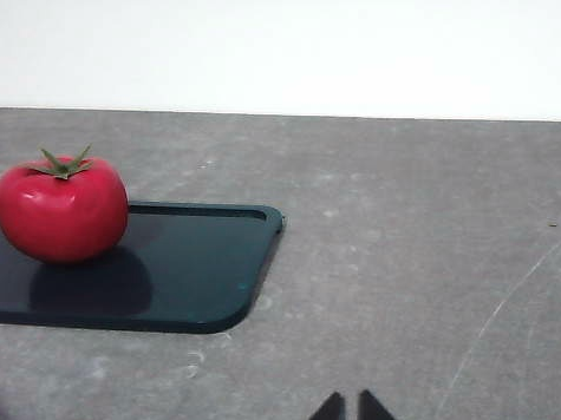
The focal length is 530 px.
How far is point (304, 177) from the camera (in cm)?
52.5
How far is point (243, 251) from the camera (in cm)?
39.8
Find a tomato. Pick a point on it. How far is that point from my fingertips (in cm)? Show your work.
Where the fingertips would meet: pixel (352, 409), depth ≈ 12.3 cm
Tomato: pixel (62, 207), depth ≈ 34.4 cm
Ahead = object depth - fingertip depth = 34.4 - 12.3 = 22.1 cm
Right of the fingertips ≈ -18.5 cm
Down from the fingertips ≈ -7.8 cm
Straight-line distance = √(ahead² + right² + down²) = √(22.1² + (-18.5)² + (-7.8)²) = 29.9 cm
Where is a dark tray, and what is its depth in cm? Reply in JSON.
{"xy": [186, 270], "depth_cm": 37.6}
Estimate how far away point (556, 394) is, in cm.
28.5
